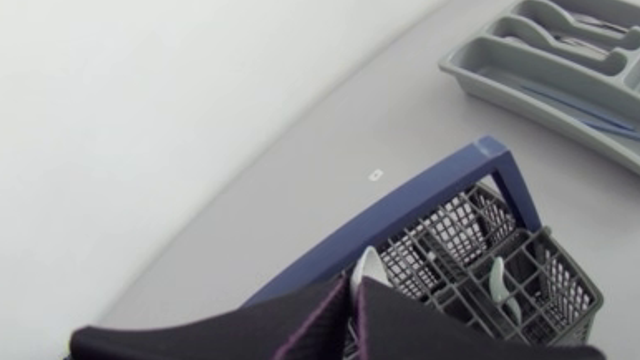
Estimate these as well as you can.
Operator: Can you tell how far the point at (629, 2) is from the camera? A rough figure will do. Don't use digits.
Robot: fourteen inches
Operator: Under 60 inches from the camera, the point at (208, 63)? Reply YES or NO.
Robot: YES
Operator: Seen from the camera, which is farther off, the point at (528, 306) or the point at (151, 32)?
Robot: the point at (151, 32)
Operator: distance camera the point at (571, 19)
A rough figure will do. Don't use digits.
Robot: seventeen inches
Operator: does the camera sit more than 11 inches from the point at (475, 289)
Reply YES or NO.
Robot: NO
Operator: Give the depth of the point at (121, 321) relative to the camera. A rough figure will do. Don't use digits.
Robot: twenty-six inches
